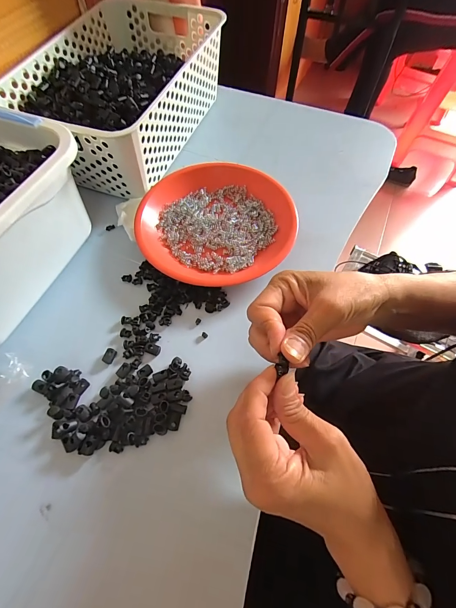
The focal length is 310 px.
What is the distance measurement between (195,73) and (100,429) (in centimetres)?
45.2

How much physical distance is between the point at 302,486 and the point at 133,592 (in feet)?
0.525

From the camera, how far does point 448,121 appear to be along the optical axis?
149.4 cm

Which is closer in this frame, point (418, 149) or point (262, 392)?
point (262, 392)

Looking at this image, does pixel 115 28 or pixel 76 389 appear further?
pixel 115 28

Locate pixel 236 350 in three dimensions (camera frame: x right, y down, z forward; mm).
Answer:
(9, 48, 318)

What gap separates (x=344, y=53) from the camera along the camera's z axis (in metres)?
1.237

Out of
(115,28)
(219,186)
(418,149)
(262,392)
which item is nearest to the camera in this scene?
(262,392)

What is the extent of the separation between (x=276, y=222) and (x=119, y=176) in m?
0.205

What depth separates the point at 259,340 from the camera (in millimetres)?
259

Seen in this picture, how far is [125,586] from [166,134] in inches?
18.50

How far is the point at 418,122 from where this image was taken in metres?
1.262

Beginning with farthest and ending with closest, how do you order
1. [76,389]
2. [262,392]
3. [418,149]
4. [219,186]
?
[418,149] → [219,186] → [76,389] → [262,392]

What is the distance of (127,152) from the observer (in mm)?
343

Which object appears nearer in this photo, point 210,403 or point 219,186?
point 210,403

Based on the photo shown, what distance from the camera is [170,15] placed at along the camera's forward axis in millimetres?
461

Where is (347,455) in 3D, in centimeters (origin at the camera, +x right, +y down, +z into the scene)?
(7.7, 9.8, 20.2)

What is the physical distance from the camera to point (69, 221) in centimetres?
34.1

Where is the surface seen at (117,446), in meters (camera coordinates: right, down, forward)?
(-0.097, 0.126, 0.269)

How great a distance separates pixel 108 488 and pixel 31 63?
508 millimetres

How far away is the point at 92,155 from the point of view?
1.165 ft

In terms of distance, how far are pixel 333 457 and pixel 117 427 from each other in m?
0.181

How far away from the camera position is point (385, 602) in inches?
7.69
